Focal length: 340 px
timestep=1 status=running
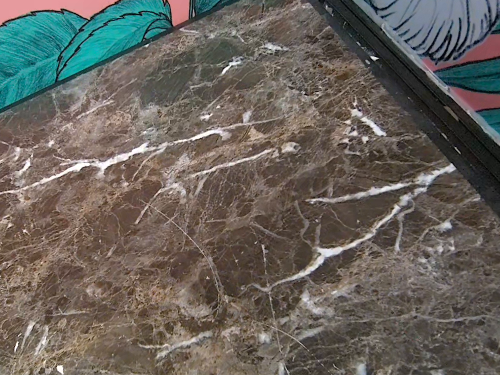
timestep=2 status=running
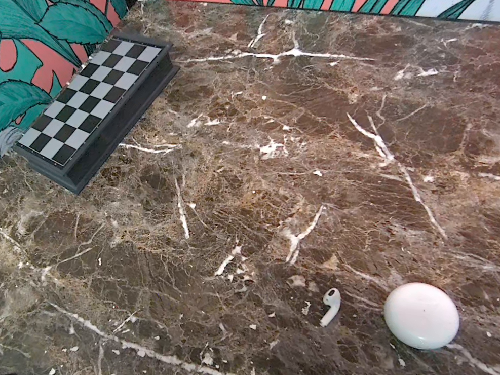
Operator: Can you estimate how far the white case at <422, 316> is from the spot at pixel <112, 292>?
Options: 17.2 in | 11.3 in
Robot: 11.3 in
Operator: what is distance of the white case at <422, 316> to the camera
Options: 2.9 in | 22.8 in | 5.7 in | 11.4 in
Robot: 11.4 in
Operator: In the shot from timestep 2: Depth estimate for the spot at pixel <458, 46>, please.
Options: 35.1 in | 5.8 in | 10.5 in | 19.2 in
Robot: 19.2 in
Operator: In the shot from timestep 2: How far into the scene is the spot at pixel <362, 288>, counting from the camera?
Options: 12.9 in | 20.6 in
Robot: 12.9 in
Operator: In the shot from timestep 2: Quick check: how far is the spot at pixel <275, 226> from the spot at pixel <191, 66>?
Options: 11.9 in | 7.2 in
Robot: 11.9 in
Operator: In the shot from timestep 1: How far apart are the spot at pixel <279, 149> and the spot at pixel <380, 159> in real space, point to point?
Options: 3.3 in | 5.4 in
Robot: 3.3 in
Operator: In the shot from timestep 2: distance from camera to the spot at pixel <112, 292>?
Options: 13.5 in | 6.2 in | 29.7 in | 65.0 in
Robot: 13.5 in
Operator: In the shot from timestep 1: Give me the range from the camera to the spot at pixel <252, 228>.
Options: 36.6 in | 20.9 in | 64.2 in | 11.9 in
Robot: 11.9 in
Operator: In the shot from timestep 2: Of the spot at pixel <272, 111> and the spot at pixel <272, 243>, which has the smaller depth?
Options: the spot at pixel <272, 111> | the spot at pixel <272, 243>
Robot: the spot at pixel <272, 243>
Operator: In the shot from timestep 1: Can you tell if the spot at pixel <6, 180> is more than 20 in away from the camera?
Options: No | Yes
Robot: No
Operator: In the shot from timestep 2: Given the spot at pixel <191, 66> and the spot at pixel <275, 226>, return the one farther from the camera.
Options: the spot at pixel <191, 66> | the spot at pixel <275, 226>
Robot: the spot at pixel <191, 66>
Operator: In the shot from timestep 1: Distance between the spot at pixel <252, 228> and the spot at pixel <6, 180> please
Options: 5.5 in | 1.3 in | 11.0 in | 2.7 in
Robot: 11.0 in
